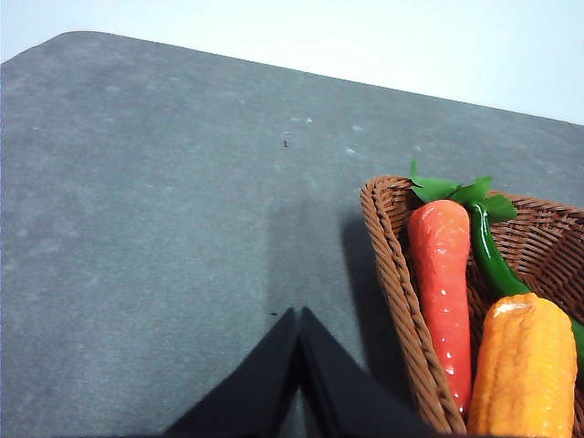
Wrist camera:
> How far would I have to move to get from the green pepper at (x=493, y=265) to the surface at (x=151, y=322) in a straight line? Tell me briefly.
Approximately 23.2 cm.
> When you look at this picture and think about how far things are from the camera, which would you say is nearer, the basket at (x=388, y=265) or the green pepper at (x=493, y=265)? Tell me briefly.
I'd say the basket.
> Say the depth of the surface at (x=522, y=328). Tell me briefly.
That's 22.5 cm.
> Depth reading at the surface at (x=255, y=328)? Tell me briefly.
I'd estimate 26.0 cm.
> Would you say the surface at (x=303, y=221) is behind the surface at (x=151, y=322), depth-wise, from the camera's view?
yes
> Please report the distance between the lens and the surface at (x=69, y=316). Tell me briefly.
I'd estimate 24.1 cm.
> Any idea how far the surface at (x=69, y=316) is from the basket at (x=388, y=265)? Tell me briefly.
They're about 18.5 cm apart.
